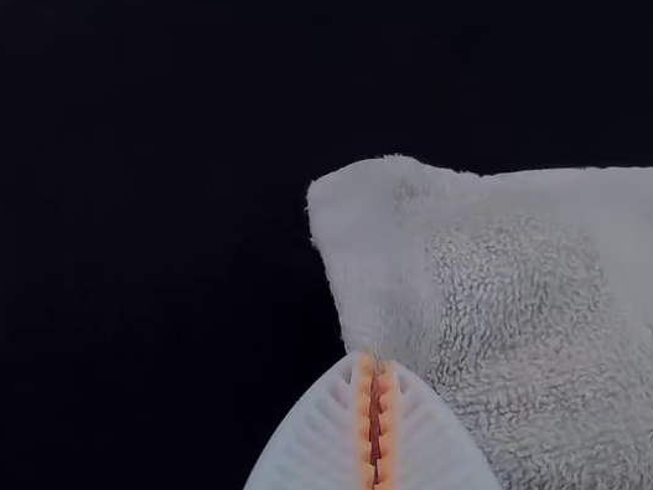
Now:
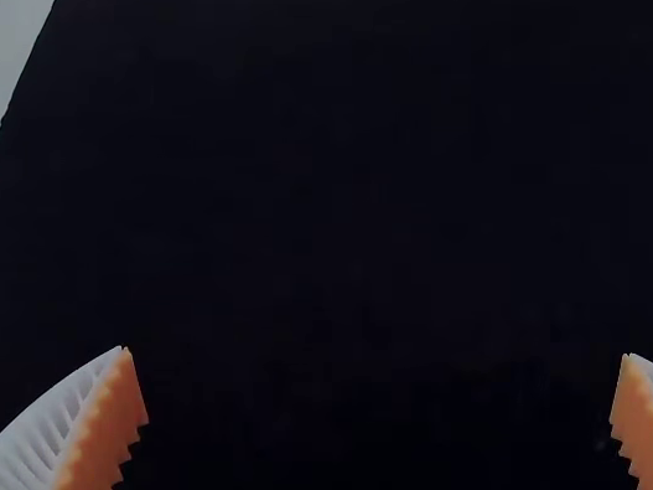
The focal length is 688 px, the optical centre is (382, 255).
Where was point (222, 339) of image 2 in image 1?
[75, 384]
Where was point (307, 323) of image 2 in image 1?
[178, 358]
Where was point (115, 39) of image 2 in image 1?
out of view
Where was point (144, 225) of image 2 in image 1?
out of view
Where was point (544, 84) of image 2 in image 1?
[478, 2]
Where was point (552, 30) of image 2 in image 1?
out of view
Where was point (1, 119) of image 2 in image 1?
out of view
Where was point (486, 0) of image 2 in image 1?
out of view
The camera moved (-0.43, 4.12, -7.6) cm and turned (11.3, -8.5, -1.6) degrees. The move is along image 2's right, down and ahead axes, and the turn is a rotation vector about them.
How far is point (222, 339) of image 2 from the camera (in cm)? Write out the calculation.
Same point in image 1: (75, 384)
Lens distortion: too large to triangulate
Depth: about 26.4 cm
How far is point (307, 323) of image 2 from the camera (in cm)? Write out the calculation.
Same point in image 1: (178, 358)
Lens distortion: too large to triangulate
Depth: about 26.8 cm
